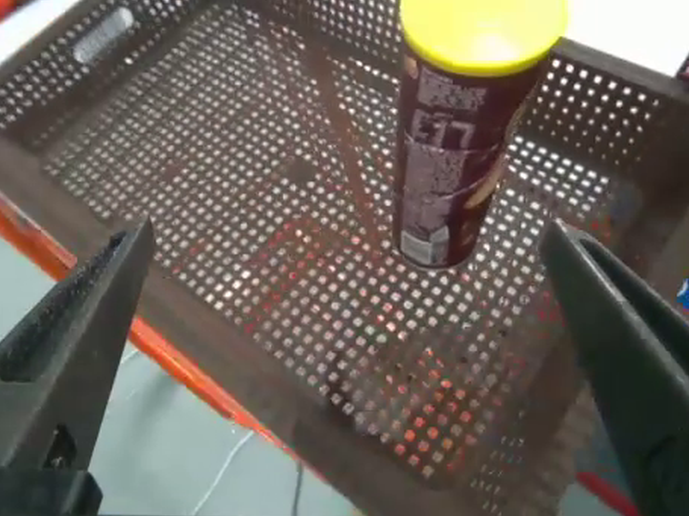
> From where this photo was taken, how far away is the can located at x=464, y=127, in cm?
about 28.1 centimetres
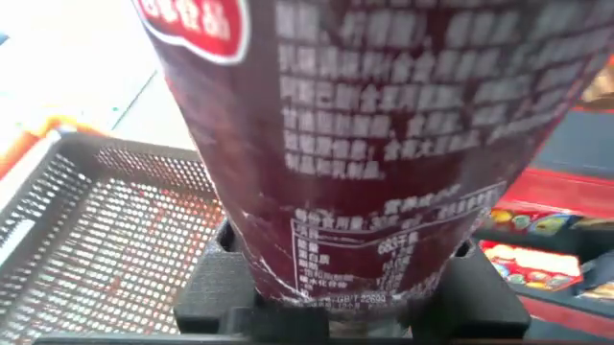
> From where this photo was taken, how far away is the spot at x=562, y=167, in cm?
about 27.8 centimetres
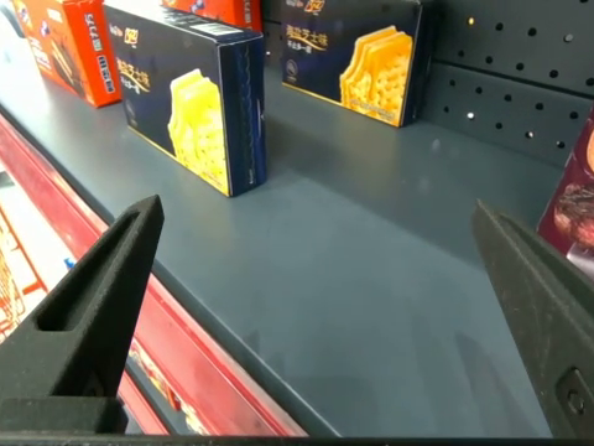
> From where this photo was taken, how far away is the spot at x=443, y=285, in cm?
about 20.5 centimetres
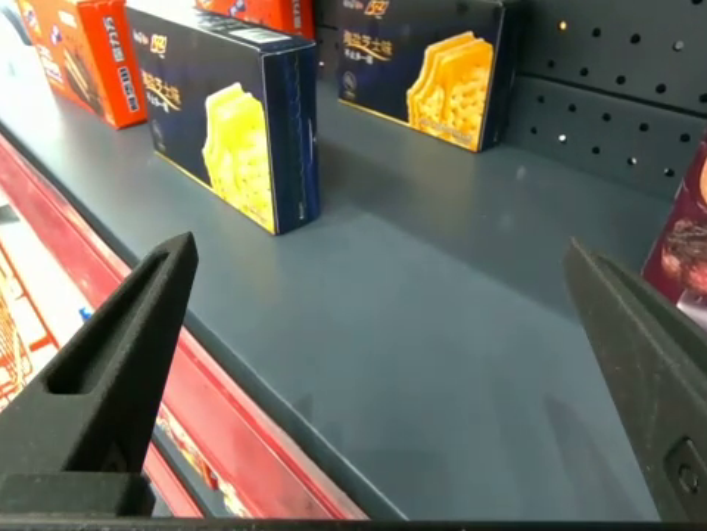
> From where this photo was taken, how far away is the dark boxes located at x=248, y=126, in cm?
about 23.2 centimetres
